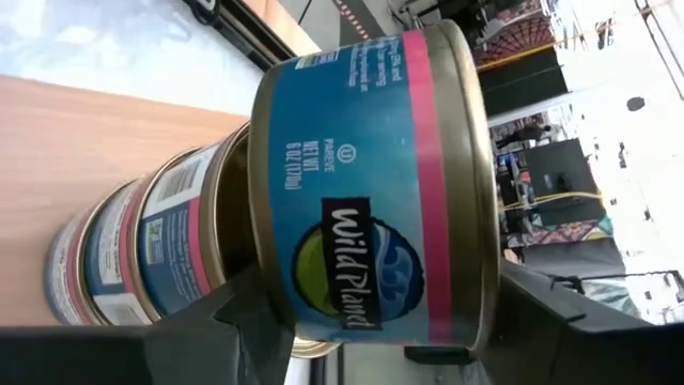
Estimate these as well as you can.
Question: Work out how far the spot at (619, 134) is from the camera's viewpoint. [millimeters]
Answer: 3788 millimeters.

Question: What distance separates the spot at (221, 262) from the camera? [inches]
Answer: 3.7 inches.

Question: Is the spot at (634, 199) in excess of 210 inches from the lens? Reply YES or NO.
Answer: NO.

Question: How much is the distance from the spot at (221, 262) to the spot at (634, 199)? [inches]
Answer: 185.6 inches.

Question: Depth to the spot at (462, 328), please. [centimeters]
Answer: 7.4 centimeters.

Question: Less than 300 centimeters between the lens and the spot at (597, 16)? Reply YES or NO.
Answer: NO.

